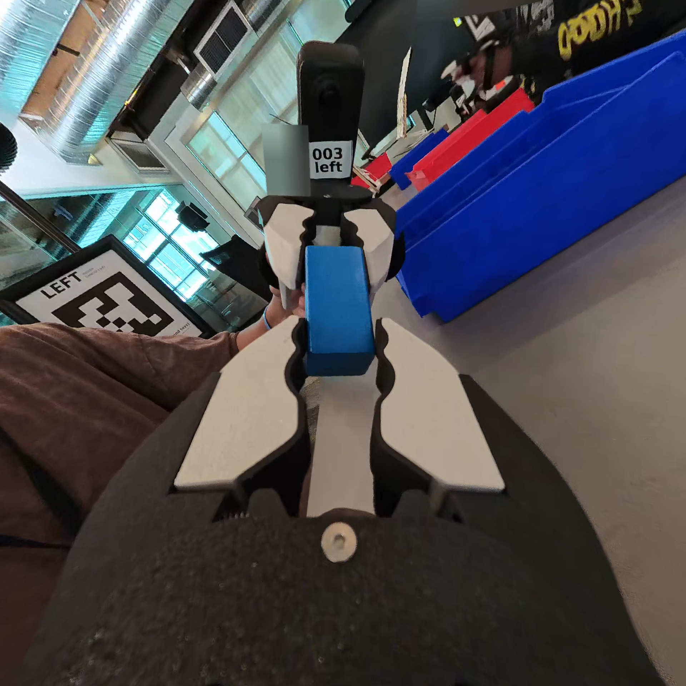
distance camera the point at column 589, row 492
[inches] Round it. About 6 in
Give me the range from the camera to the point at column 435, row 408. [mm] About 81 mm
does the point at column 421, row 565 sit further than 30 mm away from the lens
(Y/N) Y
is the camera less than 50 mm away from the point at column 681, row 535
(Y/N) N
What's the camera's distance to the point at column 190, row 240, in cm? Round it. About 457 cm
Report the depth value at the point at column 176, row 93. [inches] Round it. About 146 in
